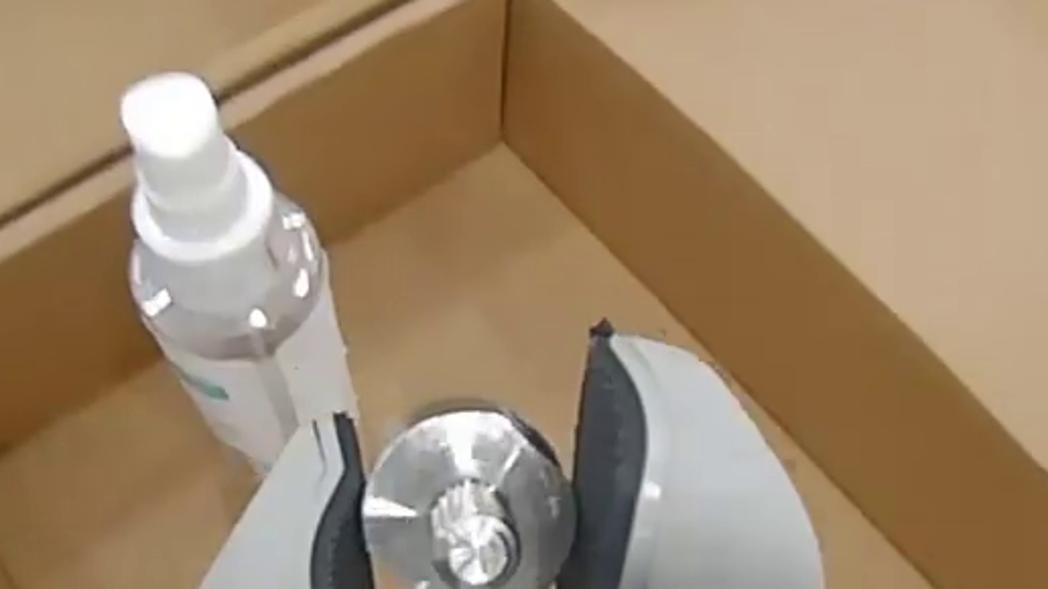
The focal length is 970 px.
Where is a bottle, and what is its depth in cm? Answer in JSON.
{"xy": [224, 260], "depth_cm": 17.7}
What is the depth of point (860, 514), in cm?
27.6
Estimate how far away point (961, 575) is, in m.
0.256
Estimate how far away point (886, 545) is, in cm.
27.3
